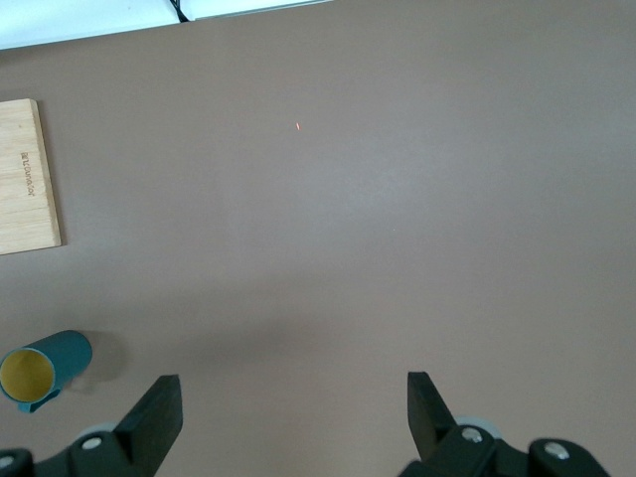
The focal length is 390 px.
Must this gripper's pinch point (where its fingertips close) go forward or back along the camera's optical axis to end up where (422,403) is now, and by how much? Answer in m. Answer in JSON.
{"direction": "back", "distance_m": 0.038}

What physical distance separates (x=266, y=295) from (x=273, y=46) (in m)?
0.405

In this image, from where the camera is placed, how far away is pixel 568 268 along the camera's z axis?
632 mm

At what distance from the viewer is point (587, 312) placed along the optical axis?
0.634 meters

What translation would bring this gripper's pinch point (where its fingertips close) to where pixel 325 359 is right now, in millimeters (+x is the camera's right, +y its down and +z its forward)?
(19, 137, 472)

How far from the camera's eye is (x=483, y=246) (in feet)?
2.068

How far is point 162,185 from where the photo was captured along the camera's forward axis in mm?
626

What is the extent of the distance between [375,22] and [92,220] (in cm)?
56.2

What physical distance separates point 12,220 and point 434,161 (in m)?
0.688

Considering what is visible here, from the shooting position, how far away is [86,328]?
63.6 cm

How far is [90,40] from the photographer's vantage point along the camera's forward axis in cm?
61.8

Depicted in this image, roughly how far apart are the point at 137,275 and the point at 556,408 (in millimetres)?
733

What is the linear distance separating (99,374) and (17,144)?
0.395m

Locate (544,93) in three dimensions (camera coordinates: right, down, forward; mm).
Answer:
(365, -239, 622)

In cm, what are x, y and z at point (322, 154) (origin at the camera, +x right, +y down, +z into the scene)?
(0.3, -13.9, 62.5)

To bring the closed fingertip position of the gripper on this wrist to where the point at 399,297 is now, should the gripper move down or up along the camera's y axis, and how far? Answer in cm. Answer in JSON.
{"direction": "down", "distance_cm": 3.5}

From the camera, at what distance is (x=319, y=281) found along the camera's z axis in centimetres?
63.2

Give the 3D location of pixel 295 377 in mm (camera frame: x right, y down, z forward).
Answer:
(-41, 227, 637)

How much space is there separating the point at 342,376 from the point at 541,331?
33.9cm

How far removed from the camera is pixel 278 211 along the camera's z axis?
628 mm

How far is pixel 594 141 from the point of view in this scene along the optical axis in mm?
625

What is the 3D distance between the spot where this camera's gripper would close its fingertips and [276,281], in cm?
47.2
